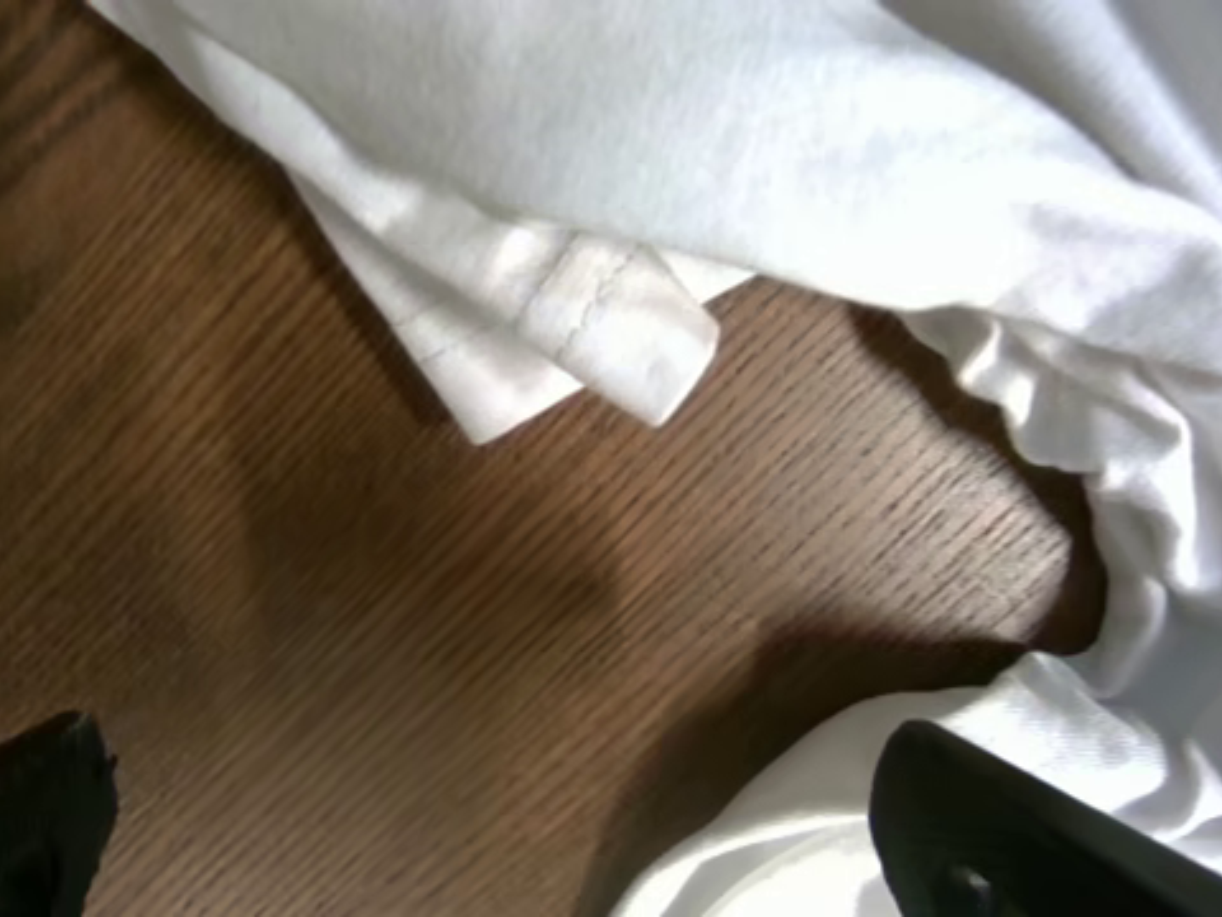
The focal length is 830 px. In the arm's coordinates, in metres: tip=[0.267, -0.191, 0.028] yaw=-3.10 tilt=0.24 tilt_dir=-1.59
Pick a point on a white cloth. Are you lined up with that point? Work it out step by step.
White cloth: at (1011, 166)
Where the gripper would land: (488, 626)
Error right in the picture ≈ 0.051 m
Error up in the picture ≈ 0.065 m
Picture right, in the arm's axes = (cos(yaw), sin(yaw)) = (cos(-3.10), sin(-3.10)) = (-0.999, -0.042)
Picture up, in the arm's axes = (-sin(yaw), cos(yaw)) = (0.042, -0.999)
Move = error right * picture right + error up * picture up = 0.051 * (-0.999, -0.042) + 0.065 * (0.042, -0.999) = (-0.048, -0.067) m
Target = tip + move = (0.267, -0.191) + (-0.048, -0.067) = (0.219, -0.258) m
Length of the move = sqrt((-0.048)^2 + (-0.067)^2) = 0.082 m
Lined up (within 0.02 m)? 0.082 >= 0.02, so no
